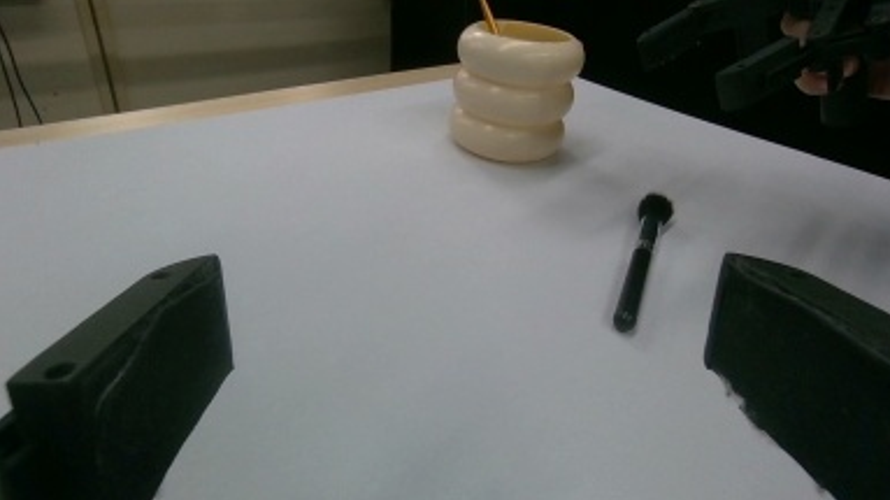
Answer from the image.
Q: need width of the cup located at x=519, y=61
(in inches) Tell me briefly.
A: Maybe 3.9 inches.
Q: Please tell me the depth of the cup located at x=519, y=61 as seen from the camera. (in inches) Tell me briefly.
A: The cup located at x=519, y=61 sits about 14.8 inches away.
